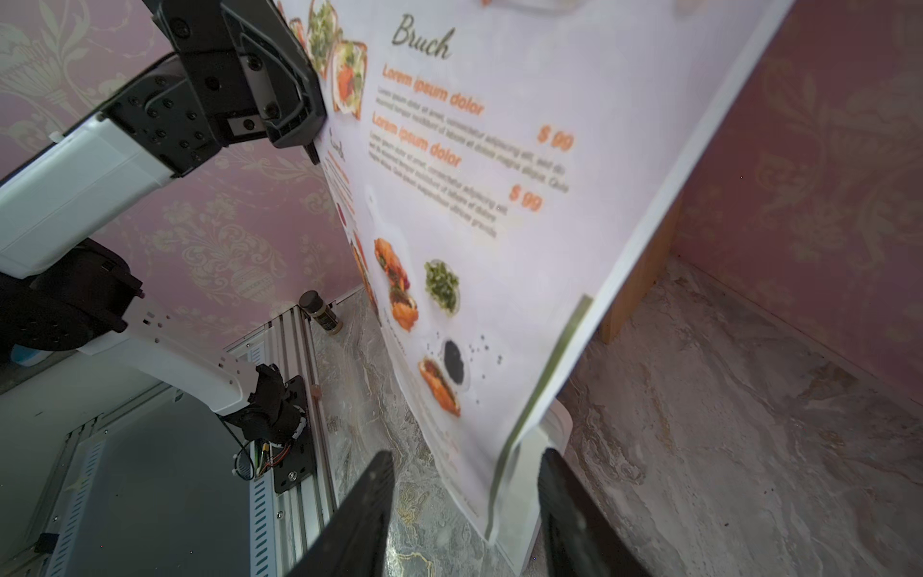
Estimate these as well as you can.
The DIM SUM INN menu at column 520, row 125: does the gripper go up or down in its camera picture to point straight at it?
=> In the picture, up.
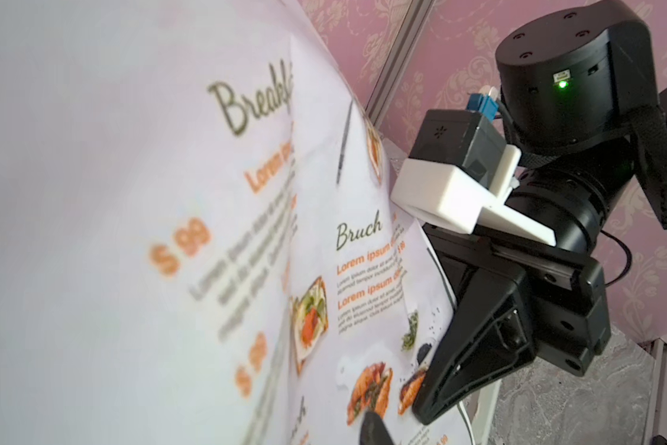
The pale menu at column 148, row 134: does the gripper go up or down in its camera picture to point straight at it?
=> In the picture, up.
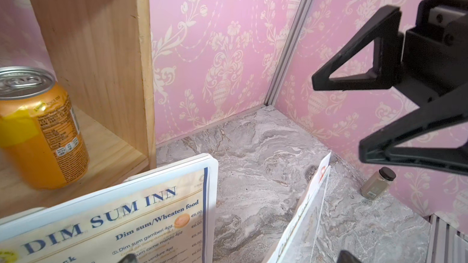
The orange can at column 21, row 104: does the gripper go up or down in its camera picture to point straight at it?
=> In the picture, up.
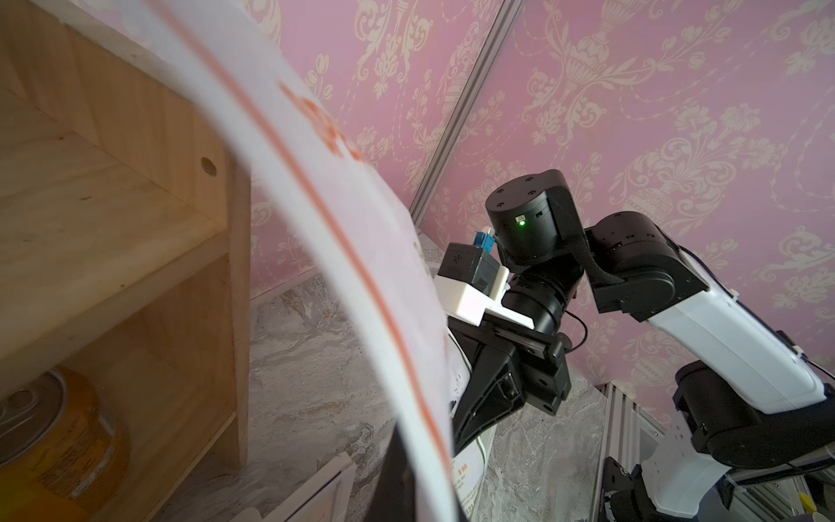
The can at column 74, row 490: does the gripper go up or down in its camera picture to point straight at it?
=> In the picture, down.
